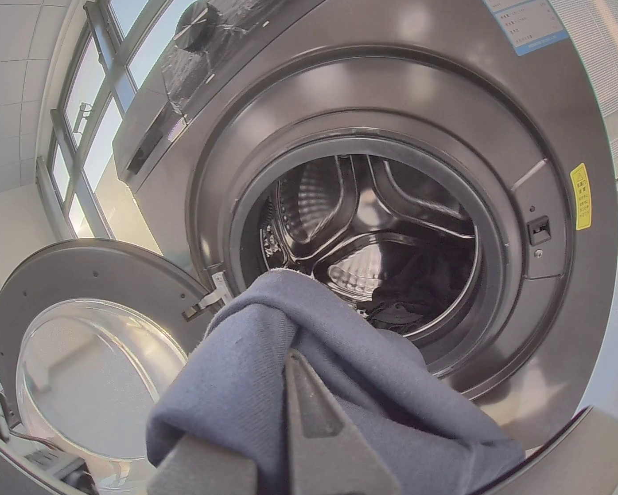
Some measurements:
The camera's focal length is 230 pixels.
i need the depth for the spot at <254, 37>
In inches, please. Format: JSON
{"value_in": 6.3}
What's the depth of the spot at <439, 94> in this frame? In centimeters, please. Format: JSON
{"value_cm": 14.8}
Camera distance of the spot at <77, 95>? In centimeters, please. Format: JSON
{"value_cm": 119.8}
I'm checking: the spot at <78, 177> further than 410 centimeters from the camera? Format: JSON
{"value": false}
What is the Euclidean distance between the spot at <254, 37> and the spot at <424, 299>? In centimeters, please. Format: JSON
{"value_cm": 42.7}
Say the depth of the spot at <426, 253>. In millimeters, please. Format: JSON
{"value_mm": 399}
